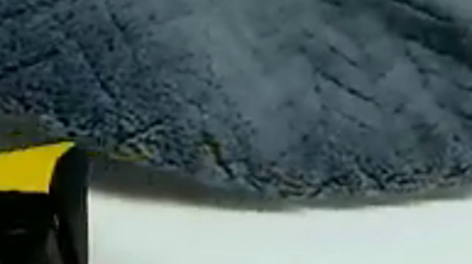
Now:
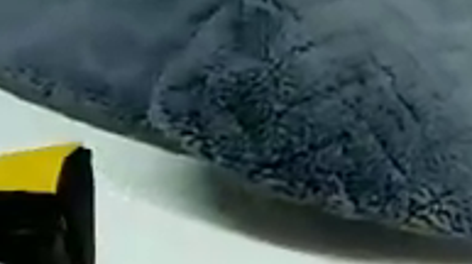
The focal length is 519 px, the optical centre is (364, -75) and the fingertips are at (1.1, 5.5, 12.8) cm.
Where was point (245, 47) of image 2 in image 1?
out of view
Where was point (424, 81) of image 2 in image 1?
[141, 3]
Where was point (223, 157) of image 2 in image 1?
out of view
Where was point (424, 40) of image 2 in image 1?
out of view
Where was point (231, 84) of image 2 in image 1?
out of view
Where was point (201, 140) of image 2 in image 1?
out of view
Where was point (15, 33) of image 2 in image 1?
out of view
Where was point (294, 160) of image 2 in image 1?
[6, 75]
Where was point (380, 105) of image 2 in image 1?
[92, 24]
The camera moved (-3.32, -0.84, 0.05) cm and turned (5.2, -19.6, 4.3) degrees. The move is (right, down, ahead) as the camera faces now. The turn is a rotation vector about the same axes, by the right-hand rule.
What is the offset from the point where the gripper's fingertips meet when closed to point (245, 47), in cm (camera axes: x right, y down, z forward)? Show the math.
Same point in image 1: out of view, so can't triangulate
Depth by eye ≈ 16.2 cm
Right of the camera ≈ -3.8 cm
Down from the camera ≈ 4.0 cm
Offset = (right, down, depth) - fingertips = (-3.8, 4.0, 16.2) - (1.1, 5.5, 12.8) = (-4.9, -1.5, 3.4) cm
Is that point where the fingertips would close? no
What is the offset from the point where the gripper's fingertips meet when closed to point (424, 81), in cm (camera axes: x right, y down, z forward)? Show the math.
Same point in image 1: (141, 3)
Lens distortion: too large to triangulate
Depth by eye ≈ 16.7 cm
Right of the camera ≈ 2.0 cm
Down from the camera ≈ 5.2 cm
Offset = (right, down, depth) - fingertips = (2.0, 5.2, 16.7) - (1.1, 5.5, 12.8) = (0.9, -0.3, 3.9) cm
Is that point where the fingertips would close? no
